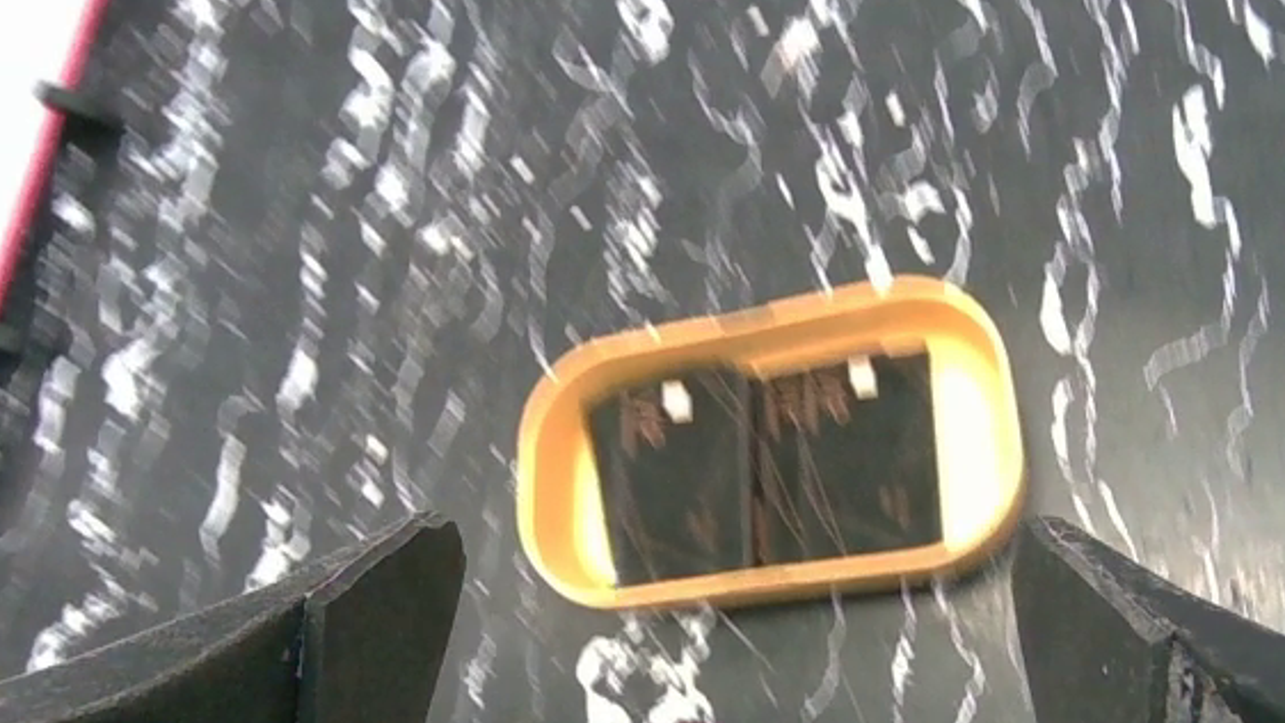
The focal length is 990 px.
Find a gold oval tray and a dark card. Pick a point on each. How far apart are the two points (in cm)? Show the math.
Gold oval tray: pixel (911, 316), depth ≈ 37.8 cm
Dark card: pixel (668, 426), depth ≈ 39.5 cm
Gap in the image plane ≈ 10.3 cm
Depth gap = 39.5 - 37.8 = 1.7 cm
Straight-line distance = √(gap in the image plane² + depth gap²) = √(10.3² + 1.7²) = 10.4 cm
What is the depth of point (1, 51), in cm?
58.7
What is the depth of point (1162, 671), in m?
0.092
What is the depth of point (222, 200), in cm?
56.3
